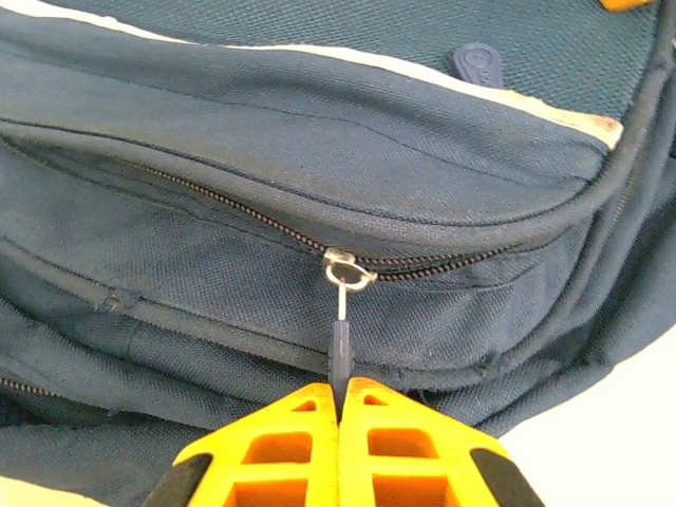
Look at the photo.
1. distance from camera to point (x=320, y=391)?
8.5cm
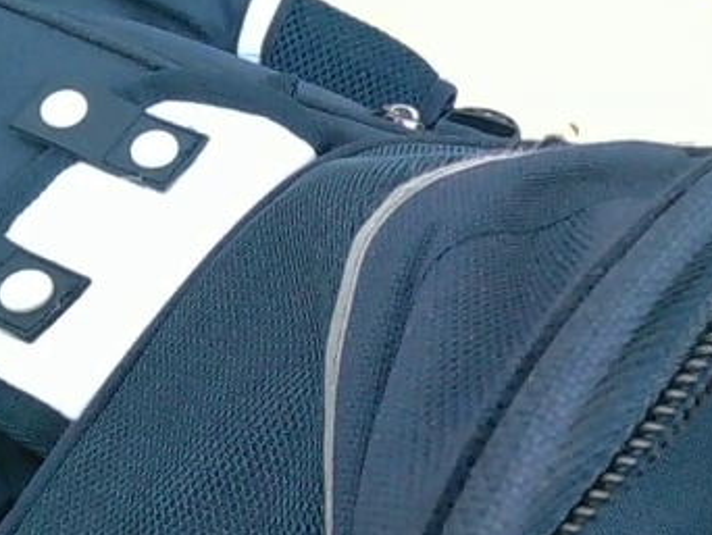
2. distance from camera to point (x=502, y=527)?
6.1cm
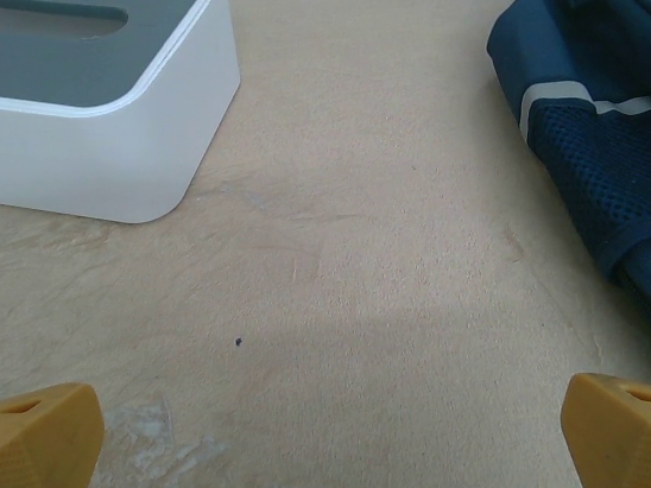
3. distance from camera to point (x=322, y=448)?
14.8cm
